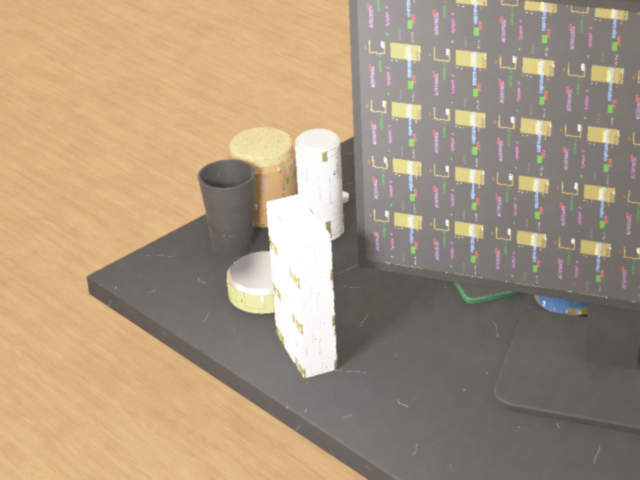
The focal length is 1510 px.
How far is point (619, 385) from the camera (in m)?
1.574
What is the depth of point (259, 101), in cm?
371.7
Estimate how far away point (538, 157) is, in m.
1.481
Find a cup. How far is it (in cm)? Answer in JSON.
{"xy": [229, 205], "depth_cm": 177.2}
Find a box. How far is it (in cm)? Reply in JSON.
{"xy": [302, 285], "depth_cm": 155.7}
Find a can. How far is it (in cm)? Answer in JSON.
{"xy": [321, 177], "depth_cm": 178.3}
